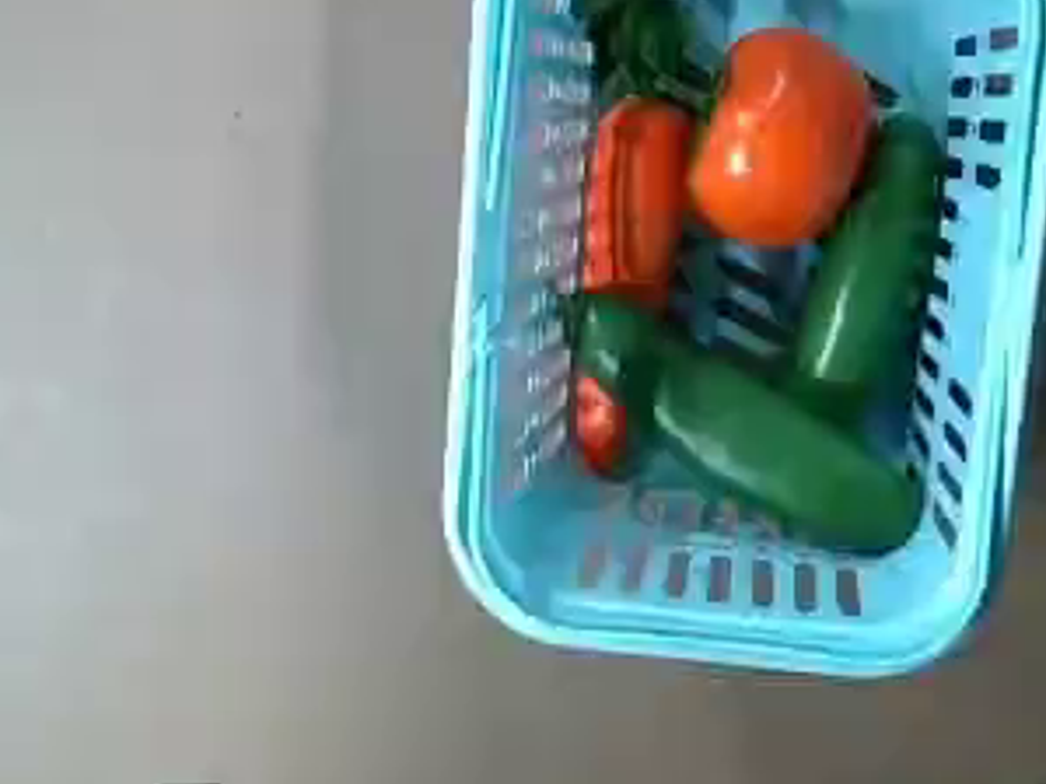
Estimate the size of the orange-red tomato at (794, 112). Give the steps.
Actual span ≈ 8.5 cm
Endpoints: (748, 239), (821, 39)
Apparent span = √((821 - 748)² + (239 - 39)²) = 213 px
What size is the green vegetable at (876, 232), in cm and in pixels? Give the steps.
Actual span ≈ 13.0 cm
Endpoints: (839, 419), (900, 117)
Apparent span = √((900 - 839)² + (419 - 117)²) = 308 px
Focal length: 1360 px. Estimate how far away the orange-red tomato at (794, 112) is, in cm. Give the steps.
Distance from the camera = focal length · actual span / apparent span = 1360 · 8.5 / 213 = 54.3 cm
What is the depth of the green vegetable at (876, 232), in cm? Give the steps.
Distance from the camera = focal length · actual span / apparent span = 1360 · 13.0 / 308 = 57.4 cm
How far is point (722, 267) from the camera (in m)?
0.615
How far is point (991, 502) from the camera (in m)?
0.471
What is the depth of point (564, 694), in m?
0.653
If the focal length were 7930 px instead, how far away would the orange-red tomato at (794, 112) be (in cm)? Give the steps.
Distance from the camera = focal length · actual span / apparent span = 7930 · 8.5 / 213 = 316.5 cm
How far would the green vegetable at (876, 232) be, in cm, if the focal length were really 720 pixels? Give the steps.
Distance from the camera = focal length · actual span / apparent span = 720 · 13.0 / 308 = 30.4 cm
